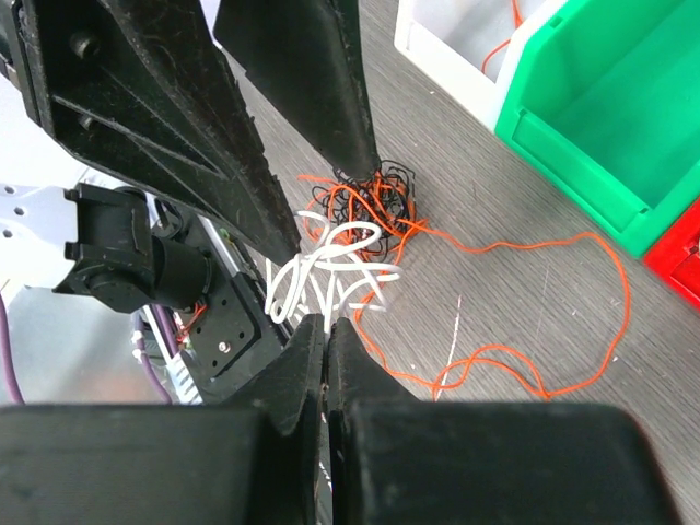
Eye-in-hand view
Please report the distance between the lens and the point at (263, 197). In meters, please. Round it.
Looks like 0.13 metres.
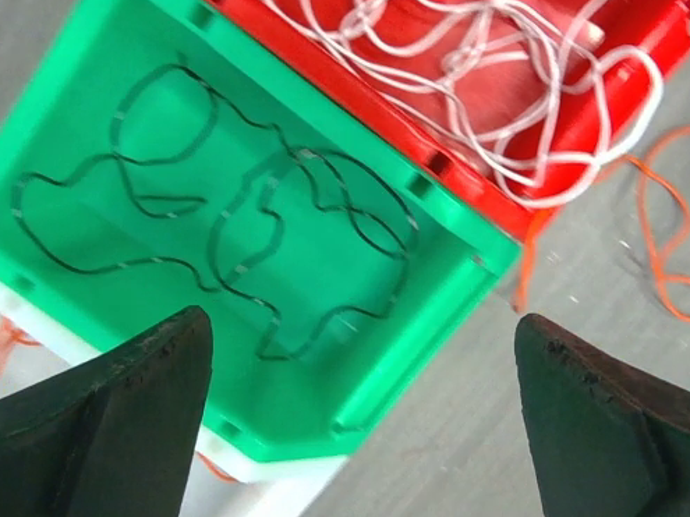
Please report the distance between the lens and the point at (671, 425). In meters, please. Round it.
Looks like 0.07 metres.
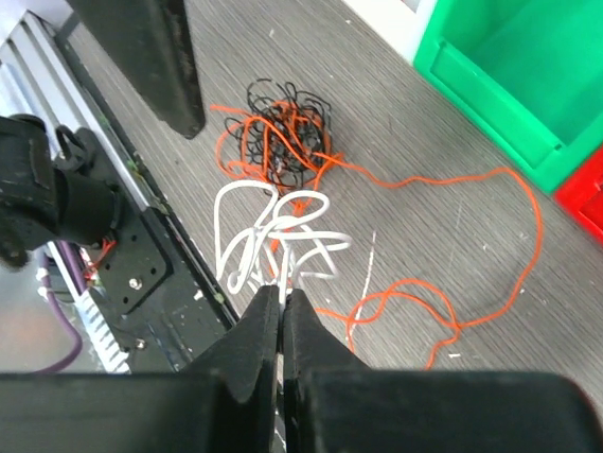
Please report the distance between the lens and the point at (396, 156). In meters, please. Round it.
Looks like 0.33 metres.
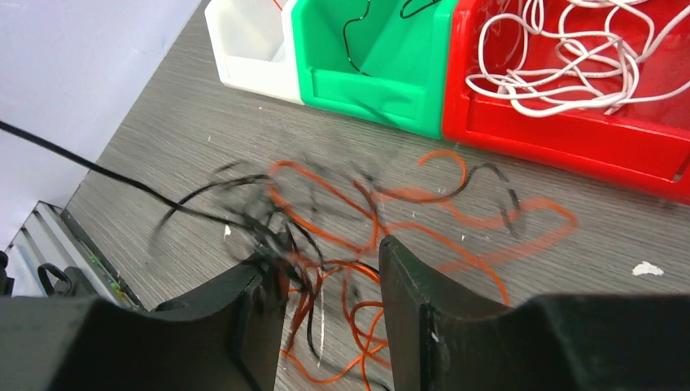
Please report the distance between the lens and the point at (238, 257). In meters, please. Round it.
Looks like 0.29 metres.
